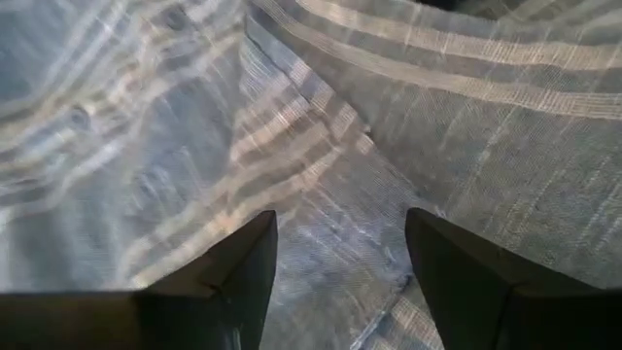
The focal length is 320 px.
### Determine whether the point at column 529, row 27 or the point at column 61, row 236 is closer to the camera.
the point at column 529, row 27

### Camera distance of the point at column 202, row 144? (Unit: millimetres)
about 176 mm

### What depth would a depth sensor at the camera report for the point at column 145, row 109? (Unit: millimetres)
about 194 mm

### So how far away from us is the point at column 418, row 101 in this picture? (Unit: millimetres)
about 132 mm

### In three-dimensional space, how far apart are the point at column 61, row 236 and the point at column 145, row 109? (Unit: millimetres)
about 88 mm

### Say the depth of the point at column 318, row 227. (Unit: millimetres)
about 138 mm

### How far back from the lens is the point at column 336, row 314? (Unit: millimetres)
about 129 mm

### Can you estimate how far the point at column 418, row 101 is from the point at column 318, row 227? (Unit: millimetres)
about 68 mm

